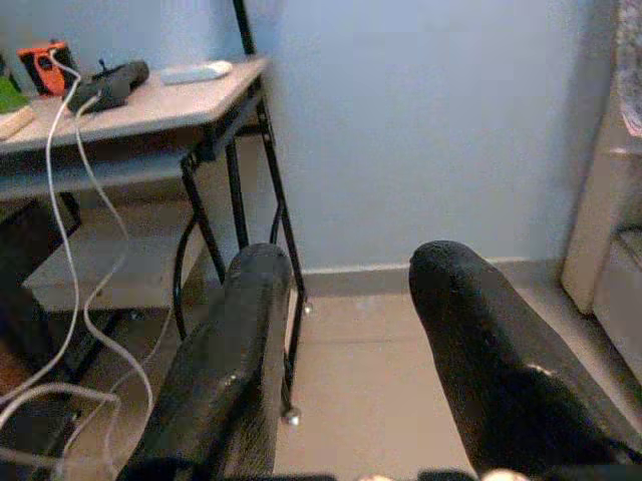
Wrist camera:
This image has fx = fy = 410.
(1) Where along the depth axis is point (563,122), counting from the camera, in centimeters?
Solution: Around 89.5 centimeters.
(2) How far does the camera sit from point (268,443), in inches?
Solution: Around 2.8 inches.
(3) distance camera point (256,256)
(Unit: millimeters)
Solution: Around 90 millimeters.
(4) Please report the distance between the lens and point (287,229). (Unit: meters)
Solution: Around 1.103 meters.
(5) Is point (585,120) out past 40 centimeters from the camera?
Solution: Yes.
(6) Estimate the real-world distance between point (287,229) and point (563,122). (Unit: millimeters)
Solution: Around 710 millimeters.
